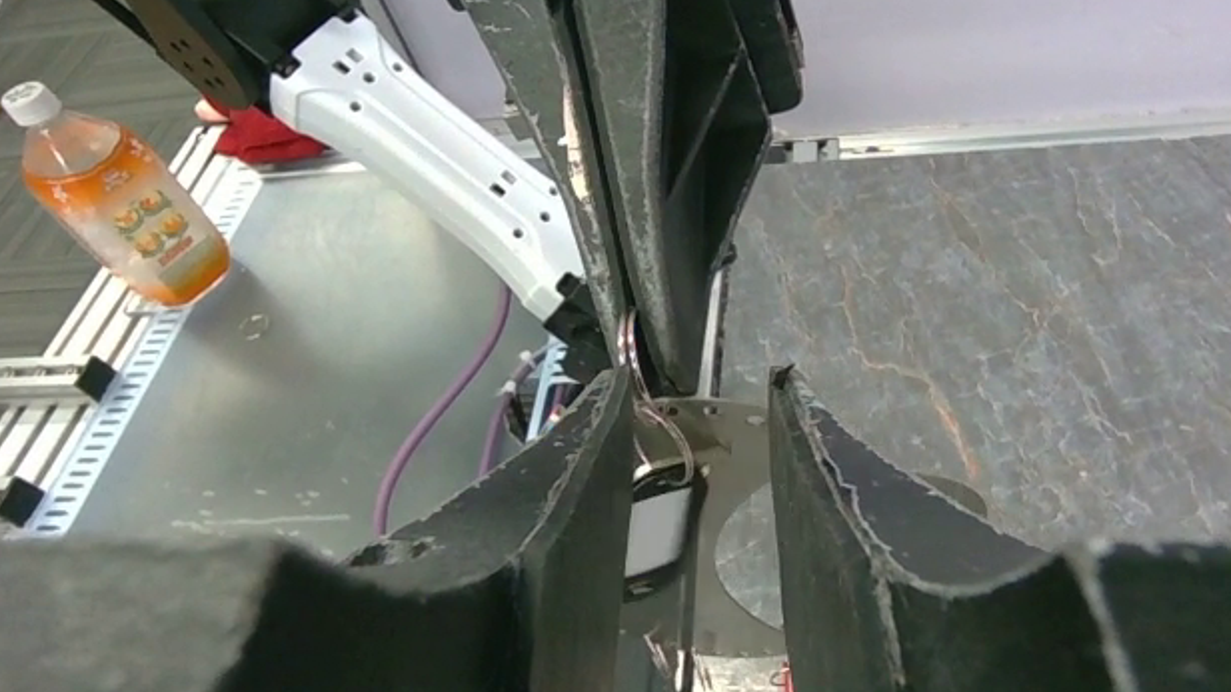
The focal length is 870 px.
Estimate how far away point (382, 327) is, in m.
0.688
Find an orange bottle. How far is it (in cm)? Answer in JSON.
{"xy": [98, 177], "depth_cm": 63.4}
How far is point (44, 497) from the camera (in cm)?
64.1
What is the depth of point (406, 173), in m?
0.467
